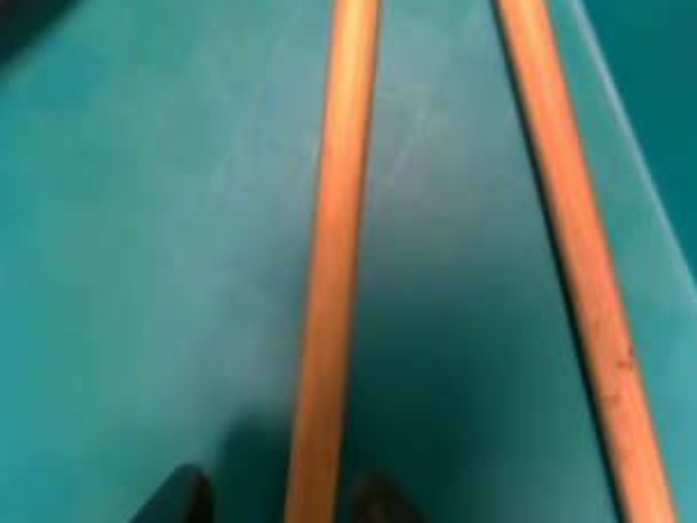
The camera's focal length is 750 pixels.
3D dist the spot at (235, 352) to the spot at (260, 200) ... 2.5 cm
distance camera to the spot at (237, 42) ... 12.2 cm
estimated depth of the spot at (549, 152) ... 11.9 cm
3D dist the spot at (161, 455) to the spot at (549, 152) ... 7.8 cm
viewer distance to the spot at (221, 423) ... 12.0 cm
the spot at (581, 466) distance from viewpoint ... 11.9 cm
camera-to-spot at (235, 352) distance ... 12.0 cm
